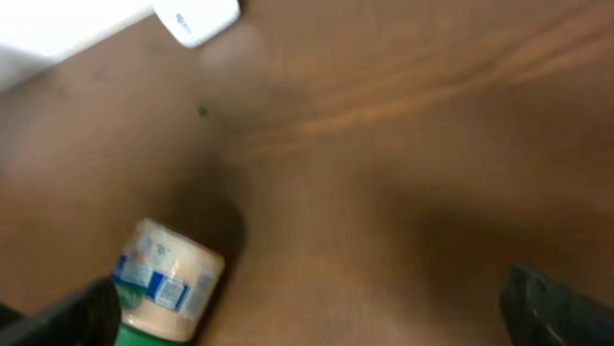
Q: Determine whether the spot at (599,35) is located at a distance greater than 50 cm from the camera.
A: nope
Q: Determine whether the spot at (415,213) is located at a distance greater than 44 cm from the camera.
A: nope
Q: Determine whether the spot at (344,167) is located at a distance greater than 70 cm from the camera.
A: nope
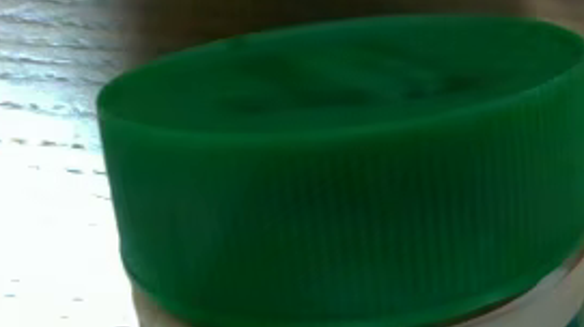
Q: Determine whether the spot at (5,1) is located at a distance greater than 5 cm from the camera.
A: yep
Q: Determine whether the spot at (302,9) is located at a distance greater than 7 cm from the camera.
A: yep
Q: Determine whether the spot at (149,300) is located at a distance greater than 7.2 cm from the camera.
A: yep
